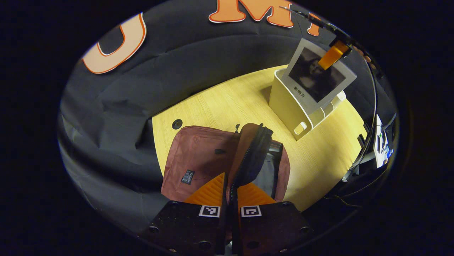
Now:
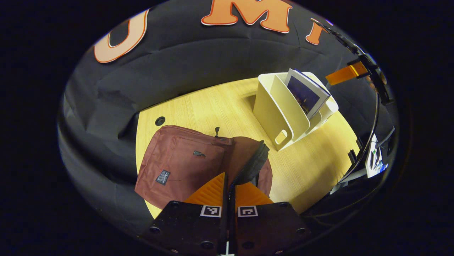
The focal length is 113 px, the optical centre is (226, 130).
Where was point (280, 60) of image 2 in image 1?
[286, 52]
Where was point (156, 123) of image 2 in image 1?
[173, 127]
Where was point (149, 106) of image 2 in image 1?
[161, 110]
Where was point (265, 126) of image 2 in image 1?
[283, 118]
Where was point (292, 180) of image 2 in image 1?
[311, 166]
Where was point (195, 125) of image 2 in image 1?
[216, 124]
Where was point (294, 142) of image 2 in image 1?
[311, 131]
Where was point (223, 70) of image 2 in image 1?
[233, 65]
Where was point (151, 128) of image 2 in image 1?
[169, 132]
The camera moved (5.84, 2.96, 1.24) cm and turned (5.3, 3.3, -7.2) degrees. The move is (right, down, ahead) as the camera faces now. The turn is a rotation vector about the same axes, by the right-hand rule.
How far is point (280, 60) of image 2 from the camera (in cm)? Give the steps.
Same point in image 1: (286, 52)
Lens distortion: too large to triangulate
Depth: about 46.2 cm
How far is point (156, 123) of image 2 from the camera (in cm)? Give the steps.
Same point in image 1: (173, 127)
Lens distortion: too large to triangulate
Depth: about 46.3 cm
